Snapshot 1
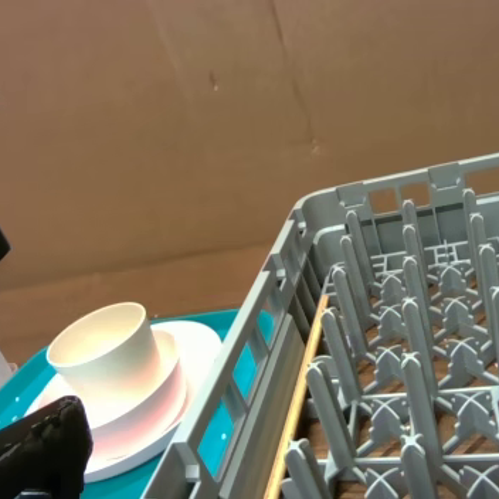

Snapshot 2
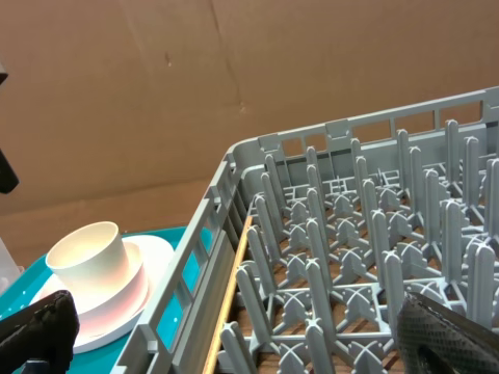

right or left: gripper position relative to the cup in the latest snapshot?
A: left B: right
B

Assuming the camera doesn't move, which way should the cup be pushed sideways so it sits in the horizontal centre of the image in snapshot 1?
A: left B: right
B

